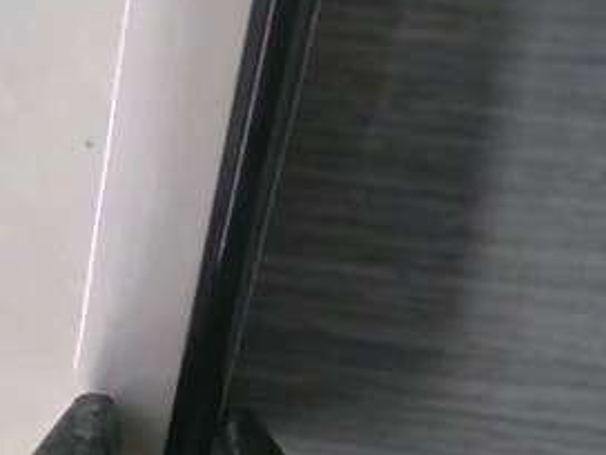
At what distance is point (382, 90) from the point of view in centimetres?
12.4

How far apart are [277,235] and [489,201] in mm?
28

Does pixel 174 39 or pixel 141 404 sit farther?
pixel 141 404

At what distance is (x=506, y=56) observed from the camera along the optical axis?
0.397 ft

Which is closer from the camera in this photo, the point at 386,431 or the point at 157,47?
the point at 157,47

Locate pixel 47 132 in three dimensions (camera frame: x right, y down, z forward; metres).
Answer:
(-0.034, -0.013, 0.128)

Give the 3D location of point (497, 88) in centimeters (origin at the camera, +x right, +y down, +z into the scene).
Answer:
(2.3, -1.7, 12.3)

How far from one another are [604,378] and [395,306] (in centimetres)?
3.1

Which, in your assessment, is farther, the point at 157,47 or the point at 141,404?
the point at 141,404

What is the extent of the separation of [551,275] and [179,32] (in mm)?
58

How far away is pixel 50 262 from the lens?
0.136 metres

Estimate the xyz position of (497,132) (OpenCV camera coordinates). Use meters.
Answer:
(0.024, -0.012, 0.125)

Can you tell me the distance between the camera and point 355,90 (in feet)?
0.409

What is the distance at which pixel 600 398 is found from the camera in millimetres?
140

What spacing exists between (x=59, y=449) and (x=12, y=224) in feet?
0.116

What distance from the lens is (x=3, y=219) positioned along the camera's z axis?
0.439 ft

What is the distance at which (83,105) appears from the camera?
4.97 inches

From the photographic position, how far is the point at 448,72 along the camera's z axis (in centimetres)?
12.3

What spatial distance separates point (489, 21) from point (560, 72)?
0.011 metres

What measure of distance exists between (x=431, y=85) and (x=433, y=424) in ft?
0.169

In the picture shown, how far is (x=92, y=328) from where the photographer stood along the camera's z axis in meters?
0.141
